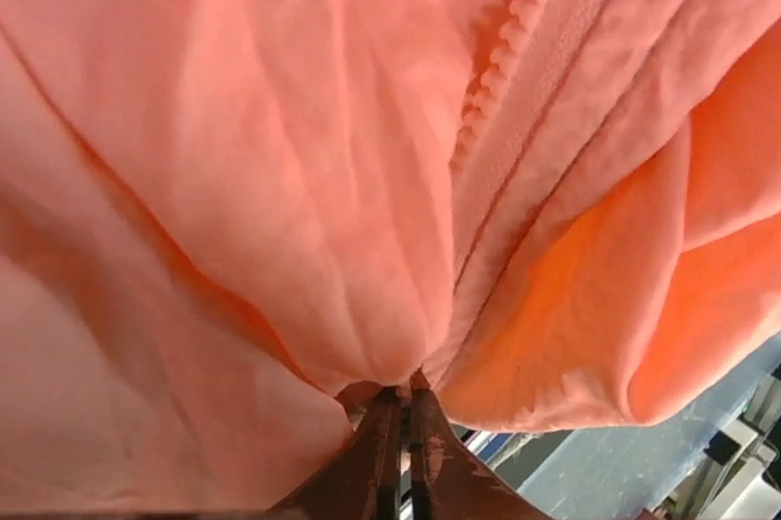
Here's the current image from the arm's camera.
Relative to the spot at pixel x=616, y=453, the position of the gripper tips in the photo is higher.
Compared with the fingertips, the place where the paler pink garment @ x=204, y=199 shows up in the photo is higher.
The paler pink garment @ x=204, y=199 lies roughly 82 millimetres from the fingertips.
